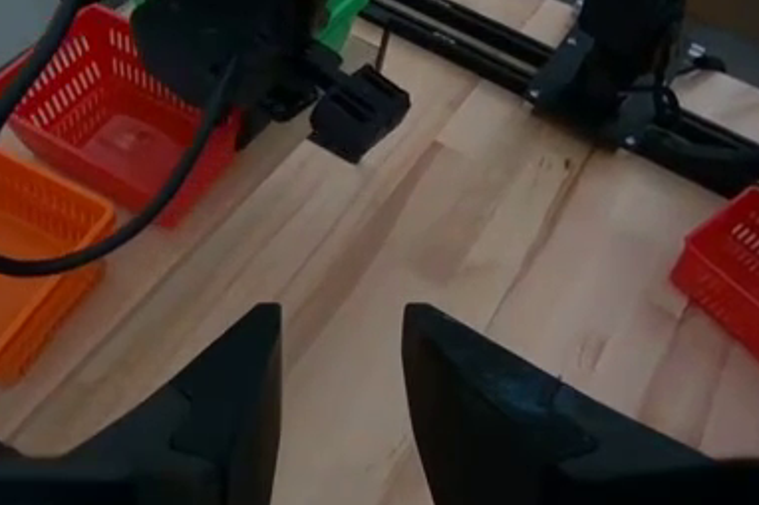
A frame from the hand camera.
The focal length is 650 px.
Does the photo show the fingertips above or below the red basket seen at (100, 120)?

Below

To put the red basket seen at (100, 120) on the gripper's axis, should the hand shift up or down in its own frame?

Down

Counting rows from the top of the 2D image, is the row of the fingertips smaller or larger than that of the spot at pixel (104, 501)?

Smaller

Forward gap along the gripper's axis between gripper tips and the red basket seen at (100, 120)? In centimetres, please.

Approximately 38 centimetres

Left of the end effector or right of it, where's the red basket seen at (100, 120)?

Left

